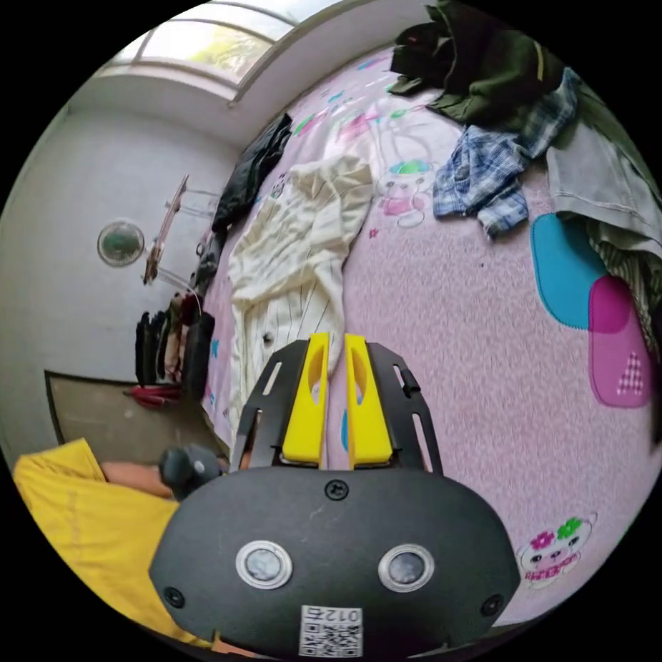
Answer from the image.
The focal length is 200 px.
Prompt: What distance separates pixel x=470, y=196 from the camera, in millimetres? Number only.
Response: 151

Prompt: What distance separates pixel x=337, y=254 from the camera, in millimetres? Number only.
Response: 249

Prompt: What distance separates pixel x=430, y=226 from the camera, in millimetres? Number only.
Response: 193

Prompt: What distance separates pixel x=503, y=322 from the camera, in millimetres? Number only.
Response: 137

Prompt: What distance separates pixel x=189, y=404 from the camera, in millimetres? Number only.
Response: 1427

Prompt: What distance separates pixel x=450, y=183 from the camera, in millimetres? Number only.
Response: 172

